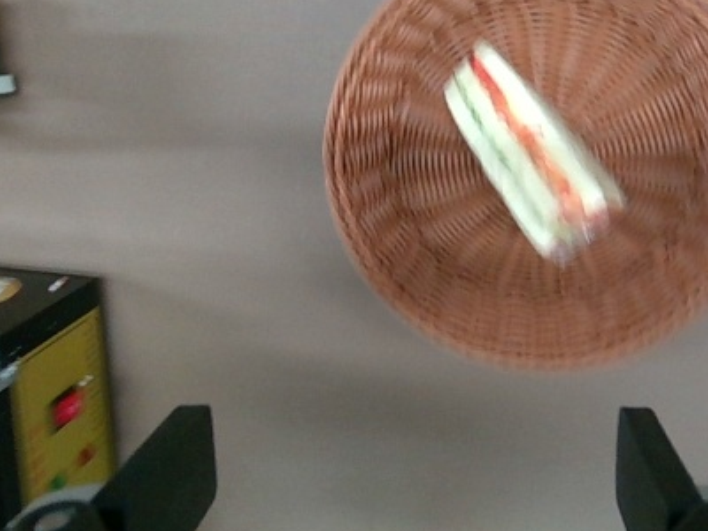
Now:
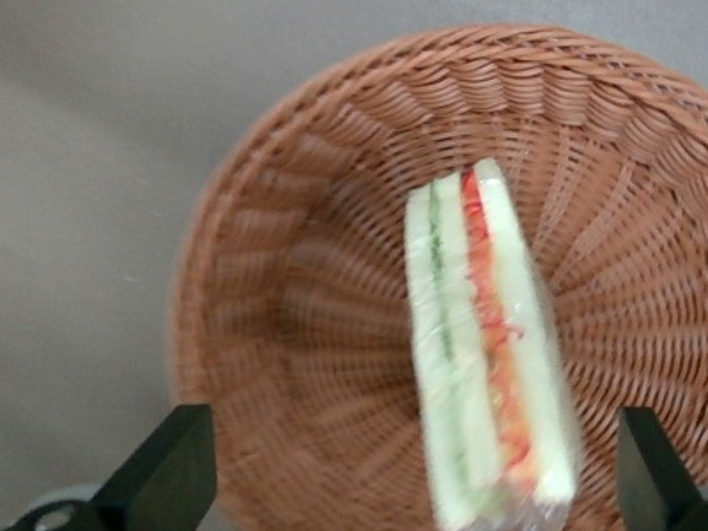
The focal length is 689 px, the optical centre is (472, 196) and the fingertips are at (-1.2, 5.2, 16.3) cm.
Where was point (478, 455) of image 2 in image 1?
[544, 205]
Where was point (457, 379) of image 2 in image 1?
[515, 174]
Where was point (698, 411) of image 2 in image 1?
[697, 145]
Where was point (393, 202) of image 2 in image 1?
[435, 100]
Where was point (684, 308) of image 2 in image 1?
[655, 82]
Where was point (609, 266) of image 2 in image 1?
[591, 76]
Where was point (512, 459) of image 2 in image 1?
[563, 198]
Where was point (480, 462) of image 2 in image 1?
[546, 208]
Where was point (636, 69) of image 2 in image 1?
out of view
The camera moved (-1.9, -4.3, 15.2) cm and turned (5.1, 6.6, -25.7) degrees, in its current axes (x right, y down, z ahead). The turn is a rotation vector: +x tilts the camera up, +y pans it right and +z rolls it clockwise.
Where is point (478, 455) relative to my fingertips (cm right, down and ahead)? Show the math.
Match in image 1: (544, 205)
Lens distortion: small
Corrected for the turn = (544, 205) rotated by (-5.1, -6.6, 25.7) degrees = (443, 277)
Disparity in y = 277 - 455 = -178 px
Pixels from centre = 277 - 196 = 81 px
Depth = (focal length * move down - pixels from centre * move ahead) / disparity = (689 * (-4.3) - 81 * 15.2) / (-178) = (-2962.7 - 1231.2) / (-178) = -4193.9 / (-178) = 23.6 cm
Right of the camera = (x - centre x) * depth / focal length = (478 - 472) * 23.6 / 689 = 0.2 cm
Down from the camera = (y - centre y) * depth / focal length = (455 - 196) * 23.6 / 689 = 8.9 cm
From the fingertips = (right, down, depth) - fingertips = (0.2, 8.9, 23.6) - (-1.2, 5.2, 16.3) = (1.4, 3.7, 7.3) cm
Between the fingers? no
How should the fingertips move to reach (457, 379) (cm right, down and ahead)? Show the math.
Match in image 1: (515, 174)
Lens distortion: small
Corrected for the turn = (515, 174) rotated by (-5.1, -6.6, 25.7) degrees = (430, 237)
Disparity in y = 237 - 379 = -142 px
Pixels from centre = 237 - 196 = 41 px
Depth = (focal length * move down - pixels from centre * move ahead) / disparity = (689 * (-4.3) - 41 * 15.2) / (-142) = (-2962.7 - 623.2) / (-142) = -3585.9 / (-142) = 25.3 cm
Right of the camera = (x - centre x) * depth / focal length = (457 - 472) * 25.3 / 689 = -0.6 cm
Down from the camera = (y - centre y) * depth / focal length = (379 - 196) * 25.3 / 689 = 6.7 cm
From the fingertips = (right, down, depth) - fingertips = (-0.6, 6.7, 25.3) - (-1.2, 5.2, 16.3) = (0.6, 1.5, 9.0) cm
Between the fingers? no
